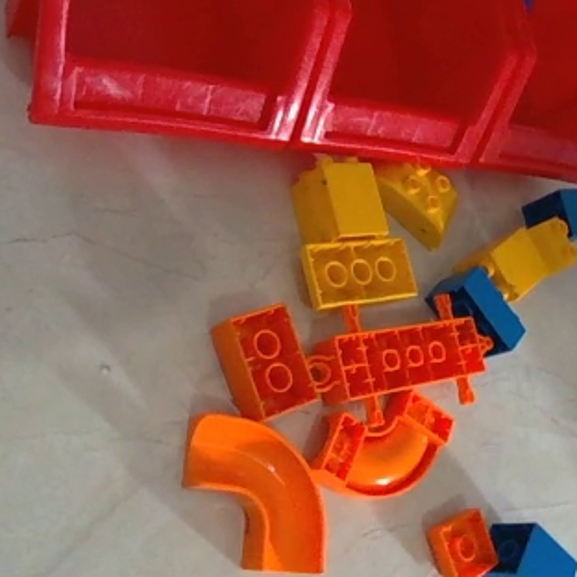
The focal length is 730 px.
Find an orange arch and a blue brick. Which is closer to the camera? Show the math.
Orange arch: pixel (261, 489), depth ≈ 31.8 cm
Blue brick: pixel (529, 566), depth ≈ 37.1 cm
Comparison: 31.8 < 37.1
Closer: orange arch
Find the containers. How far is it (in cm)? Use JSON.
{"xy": [187, 8], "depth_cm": 36.7}
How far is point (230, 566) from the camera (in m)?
0.317
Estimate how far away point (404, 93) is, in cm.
43.7
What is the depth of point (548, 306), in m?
0.473
